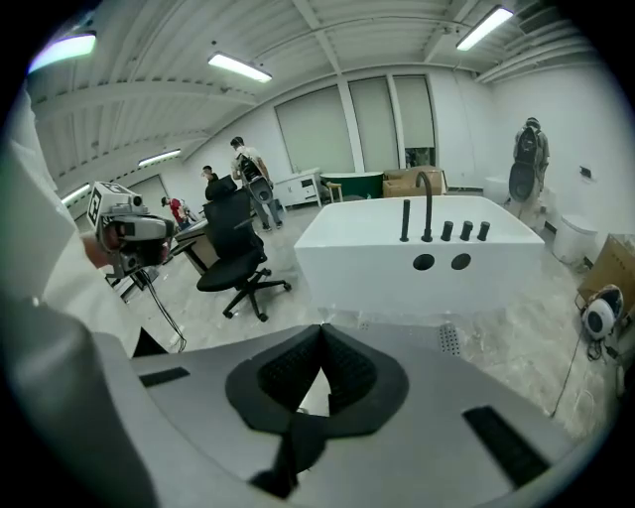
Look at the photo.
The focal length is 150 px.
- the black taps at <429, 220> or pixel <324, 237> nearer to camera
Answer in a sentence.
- Checking the black taps at <429, 220> against pixel <324, 237>, the one with less depth is the black taps at <429, 220>.
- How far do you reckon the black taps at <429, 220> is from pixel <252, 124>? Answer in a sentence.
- A straight line from the black taps at <429, 220> to pixel <252, 124> would be 4.3 m long.
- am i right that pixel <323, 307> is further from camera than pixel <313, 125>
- no
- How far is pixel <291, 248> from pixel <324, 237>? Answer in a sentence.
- In the real scene, pixel <291, 248> and pixel <324, 237> are separated by 1.2 m, point to point.
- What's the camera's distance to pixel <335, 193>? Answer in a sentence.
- The estimated depth of pixel <335, 193> from the camera is 2.0 m.
